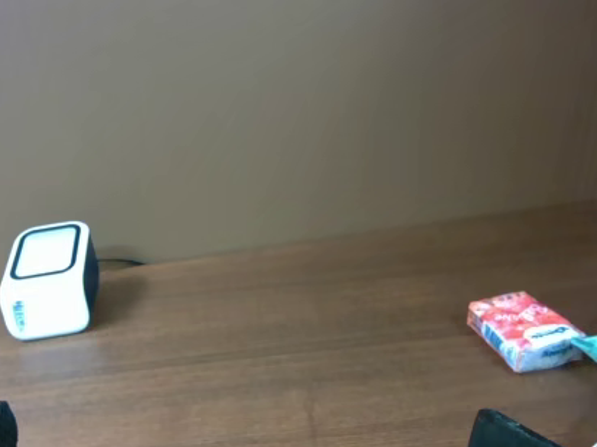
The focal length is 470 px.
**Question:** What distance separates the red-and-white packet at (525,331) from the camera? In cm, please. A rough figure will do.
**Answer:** It's roughly 36 centimetres from the lens.

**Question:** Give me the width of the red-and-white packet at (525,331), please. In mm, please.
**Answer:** About 76 millimetres, judging by the image.

